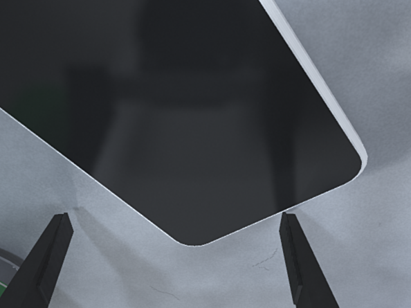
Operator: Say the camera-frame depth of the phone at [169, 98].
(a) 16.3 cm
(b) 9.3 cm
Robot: (b)
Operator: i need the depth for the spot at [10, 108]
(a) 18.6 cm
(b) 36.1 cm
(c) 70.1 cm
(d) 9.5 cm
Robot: (d)
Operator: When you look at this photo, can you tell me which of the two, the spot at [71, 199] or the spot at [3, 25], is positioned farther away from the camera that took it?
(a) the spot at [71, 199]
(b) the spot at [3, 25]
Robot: (a)
